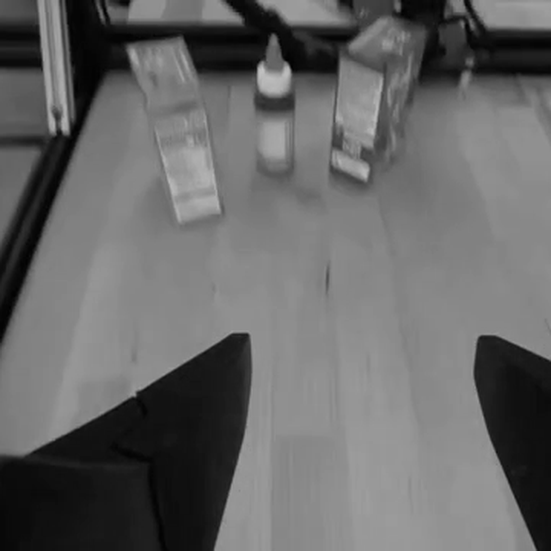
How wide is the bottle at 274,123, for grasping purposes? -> 33 mm
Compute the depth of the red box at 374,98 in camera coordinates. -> 377 mm
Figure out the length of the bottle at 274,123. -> 119 mm
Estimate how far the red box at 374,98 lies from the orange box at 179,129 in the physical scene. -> 146 mm
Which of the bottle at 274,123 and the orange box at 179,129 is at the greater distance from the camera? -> the bottle
